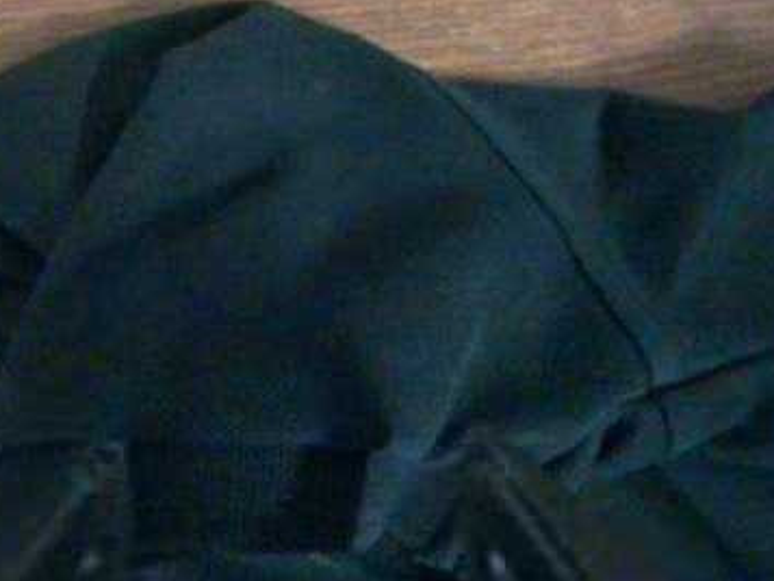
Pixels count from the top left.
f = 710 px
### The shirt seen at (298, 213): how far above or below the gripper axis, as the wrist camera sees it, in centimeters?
1.3 cm up

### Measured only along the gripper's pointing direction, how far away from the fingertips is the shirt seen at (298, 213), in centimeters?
5.0 cm

